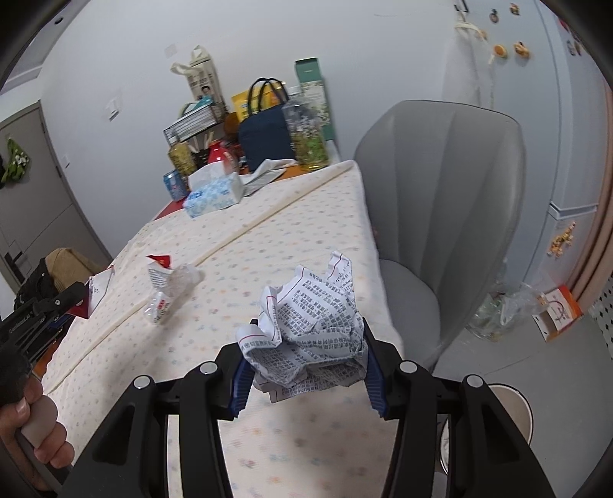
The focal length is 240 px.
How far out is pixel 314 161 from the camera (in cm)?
57.5

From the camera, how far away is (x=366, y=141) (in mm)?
561

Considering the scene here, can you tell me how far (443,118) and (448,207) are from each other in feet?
0.71

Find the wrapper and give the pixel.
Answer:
[98,291]

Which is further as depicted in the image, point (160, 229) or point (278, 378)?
point (160, 229)

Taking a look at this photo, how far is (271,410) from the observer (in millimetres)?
172

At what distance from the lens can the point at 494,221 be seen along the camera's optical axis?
0.29m

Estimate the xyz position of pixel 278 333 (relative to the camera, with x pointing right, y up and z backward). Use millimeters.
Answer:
(-11, -28, -89)

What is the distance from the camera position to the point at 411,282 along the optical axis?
23.69 inches

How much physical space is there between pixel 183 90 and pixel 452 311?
4.224ft

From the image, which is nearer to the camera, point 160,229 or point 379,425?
point 379,425

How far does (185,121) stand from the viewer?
738 mm

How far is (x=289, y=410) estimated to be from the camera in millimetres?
170

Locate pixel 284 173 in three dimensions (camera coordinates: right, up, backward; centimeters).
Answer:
(-6.2, 25.1, -62.7)

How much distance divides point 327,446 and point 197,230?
45.3 centimetres

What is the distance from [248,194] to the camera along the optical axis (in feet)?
1.81

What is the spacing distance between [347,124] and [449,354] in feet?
3.45

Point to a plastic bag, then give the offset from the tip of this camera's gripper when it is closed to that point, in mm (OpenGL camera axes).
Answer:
(498, 314), offset (746, -165, -544)

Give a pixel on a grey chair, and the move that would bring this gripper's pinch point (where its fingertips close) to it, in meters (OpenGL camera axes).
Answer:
(441, 192), offset (0.306, 0.198, -0.329)

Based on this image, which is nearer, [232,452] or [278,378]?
[278,378]
